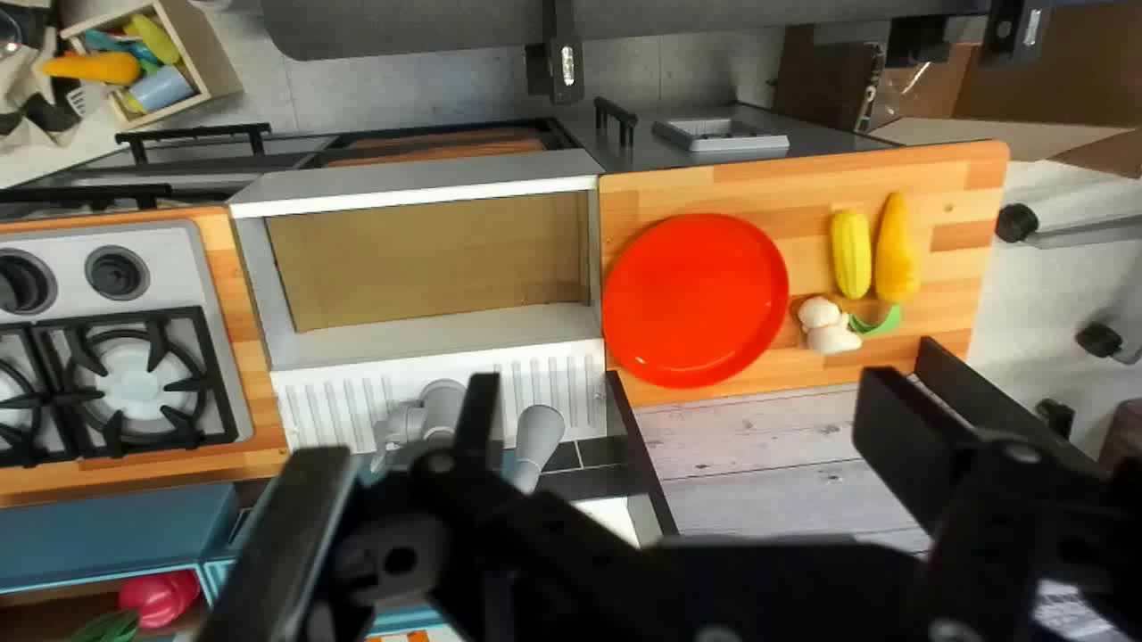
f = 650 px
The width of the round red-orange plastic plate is 183 millimetres.
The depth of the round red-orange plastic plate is 644 millimetres.
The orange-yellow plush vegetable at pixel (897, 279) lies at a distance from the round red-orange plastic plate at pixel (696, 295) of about 197 millimetres.
